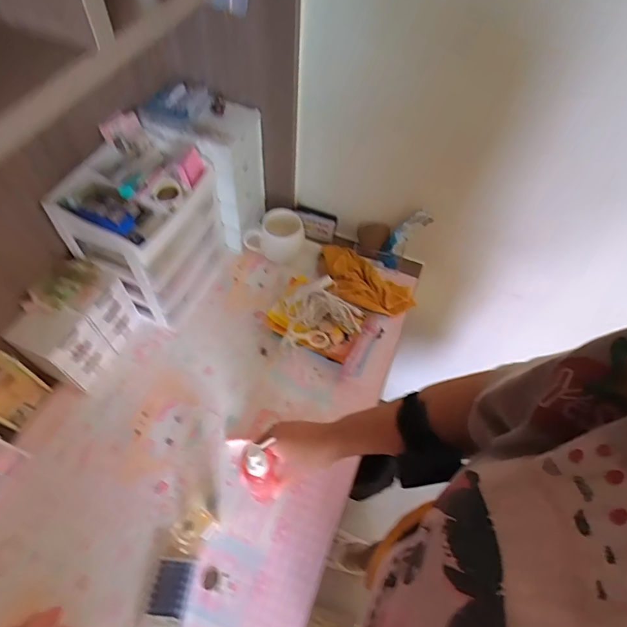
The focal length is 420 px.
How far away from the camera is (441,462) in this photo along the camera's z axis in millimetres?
460

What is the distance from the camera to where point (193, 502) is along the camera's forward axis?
2.041ft

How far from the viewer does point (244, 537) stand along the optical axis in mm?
597

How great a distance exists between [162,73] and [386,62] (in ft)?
1.314

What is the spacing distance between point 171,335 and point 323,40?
1.758 feet

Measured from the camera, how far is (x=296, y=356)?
75.3cm

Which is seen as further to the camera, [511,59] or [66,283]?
[66,283]

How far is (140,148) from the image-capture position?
27.69 inches

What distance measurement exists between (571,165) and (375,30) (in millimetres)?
390

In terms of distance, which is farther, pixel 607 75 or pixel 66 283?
pixel 66 283

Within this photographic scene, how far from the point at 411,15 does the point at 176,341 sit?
588 mm

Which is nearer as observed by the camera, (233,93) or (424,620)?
(424,620)

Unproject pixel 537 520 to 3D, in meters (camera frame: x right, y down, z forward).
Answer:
(0.121, 0.112, 0.224)

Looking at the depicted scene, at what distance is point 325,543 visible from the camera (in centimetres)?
60.4

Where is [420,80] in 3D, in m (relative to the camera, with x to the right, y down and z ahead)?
(0.148, -0.321, 0.580)

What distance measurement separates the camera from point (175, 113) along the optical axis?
721mm

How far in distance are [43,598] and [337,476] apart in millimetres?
416

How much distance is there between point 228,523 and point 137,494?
140 mm

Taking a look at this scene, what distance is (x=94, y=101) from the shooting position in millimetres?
616

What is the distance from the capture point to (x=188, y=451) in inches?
25.77

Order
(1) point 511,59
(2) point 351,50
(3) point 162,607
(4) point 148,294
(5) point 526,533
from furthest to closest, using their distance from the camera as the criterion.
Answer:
(4) point 148,294
(2) point 351,50
(3) point 162,607
(1) point 511,59
(5) point 526,533

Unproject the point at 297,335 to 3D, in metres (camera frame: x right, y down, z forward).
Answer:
(-0.029, 0.039, 0.736)

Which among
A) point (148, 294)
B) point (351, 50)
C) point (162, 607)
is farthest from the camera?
point (148, 294)
